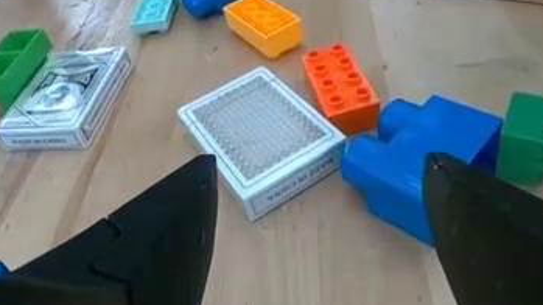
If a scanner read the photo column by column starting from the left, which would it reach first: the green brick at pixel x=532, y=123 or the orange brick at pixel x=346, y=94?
The orange brick.
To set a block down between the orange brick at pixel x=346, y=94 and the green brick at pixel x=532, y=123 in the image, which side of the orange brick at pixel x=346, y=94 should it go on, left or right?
Right.
